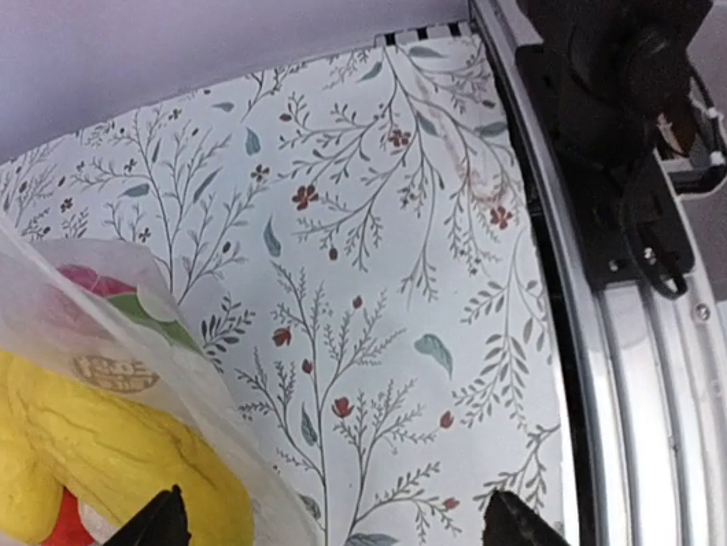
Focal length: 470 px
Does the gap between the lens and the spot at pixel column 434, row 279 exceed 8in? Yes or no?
yes
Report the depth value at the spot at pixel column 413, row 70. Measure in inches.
13.4
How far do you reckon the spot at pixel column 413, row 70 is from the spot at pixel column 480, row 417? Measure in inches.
10.2
